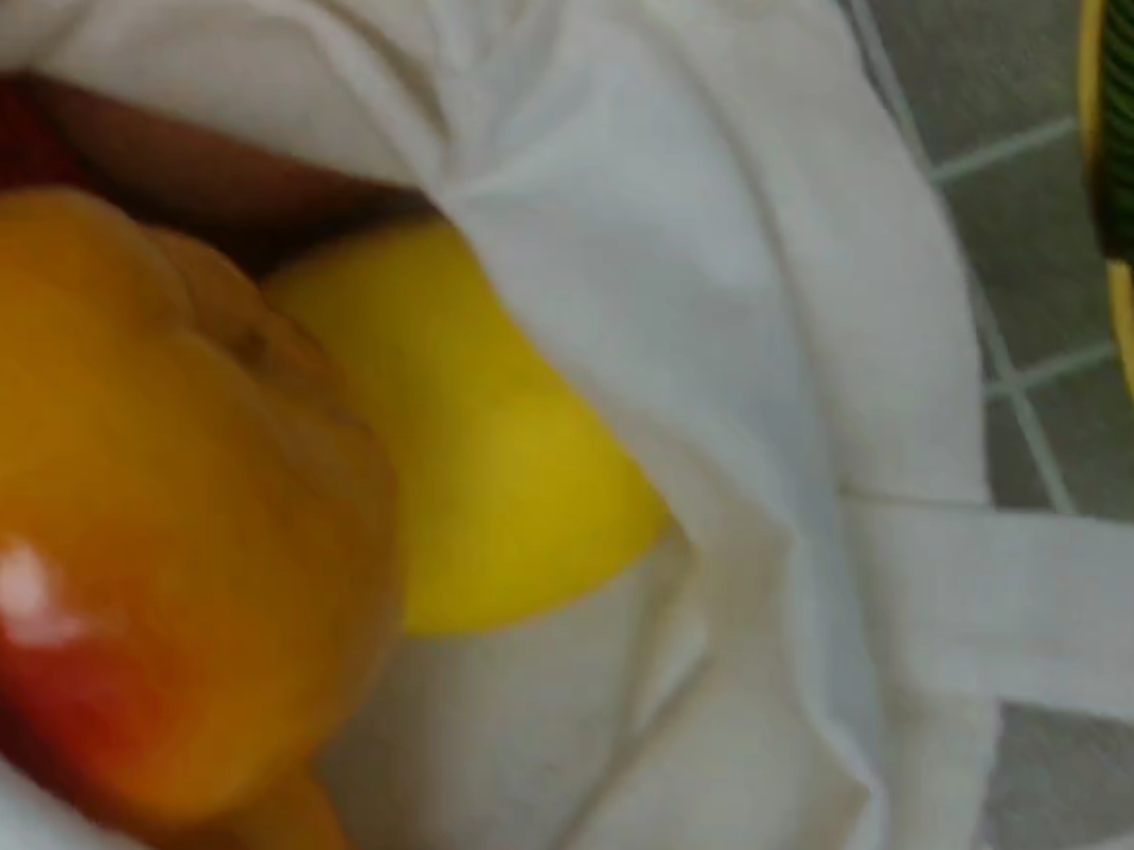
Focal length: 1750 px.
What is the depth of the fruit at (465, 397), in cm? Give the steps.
Actual size ≈ 6.2 cm
Edges: (394, 226), (554, 608)
Apparent size = √((554 - 394)² + (608 - 226)²) = 414 px
Distance from the camera = focal length · actual size / apparent size = 1750 · 6.2 / 414 = 26.2 cm
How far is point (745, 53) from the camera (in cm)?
22.5
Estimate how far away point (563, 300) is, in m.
0.231
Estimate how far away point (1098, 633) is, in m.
0.218
